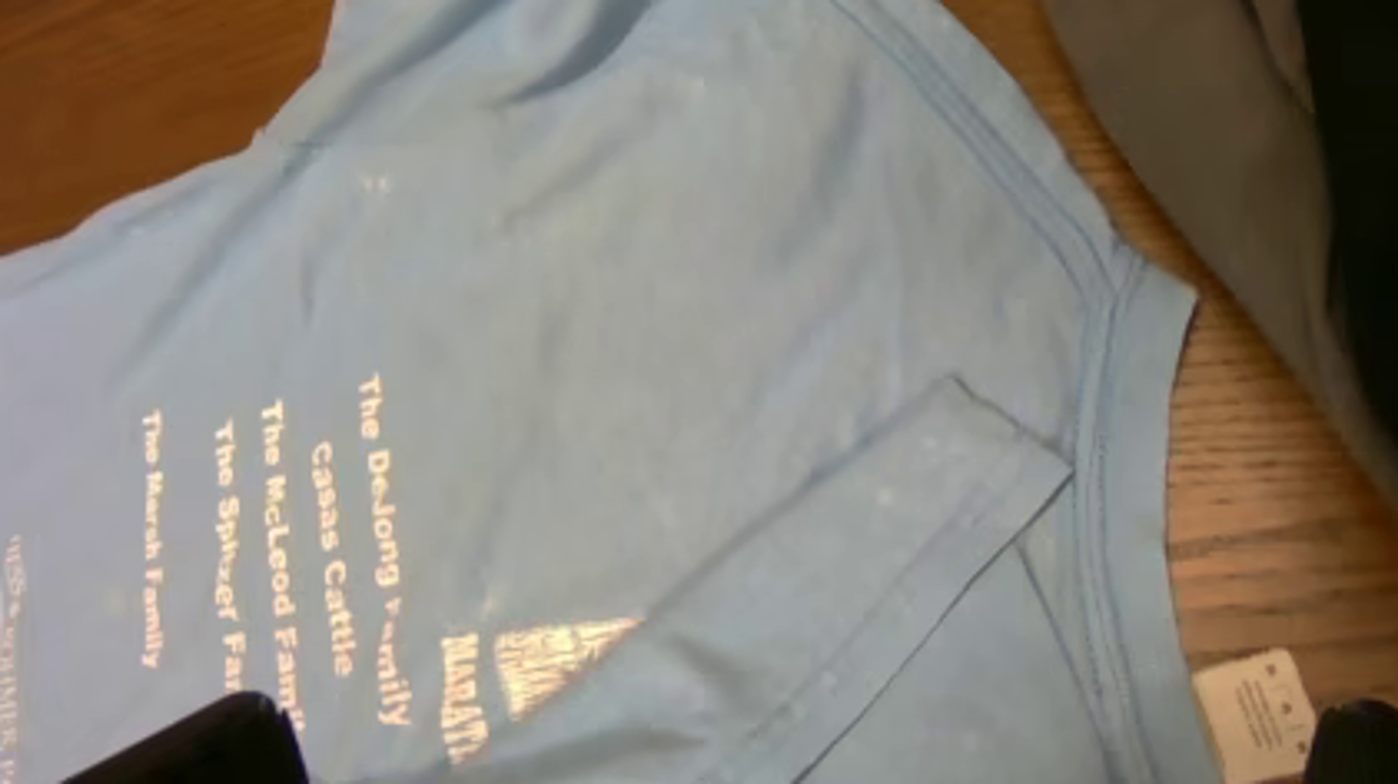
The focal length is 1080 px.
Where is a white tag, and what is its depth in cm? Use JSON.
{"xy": [1256, 709], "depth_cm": 24.8}
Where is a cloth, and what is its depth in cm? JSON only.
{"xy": [562, 426], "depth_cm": 32.5}
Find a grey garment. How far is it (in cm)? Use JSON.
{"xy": [1147, 1], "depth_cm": 25.3}
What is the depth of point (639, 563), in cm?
30.5
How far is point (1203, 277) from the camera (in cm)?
27.9
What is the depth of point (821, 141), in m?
0.322
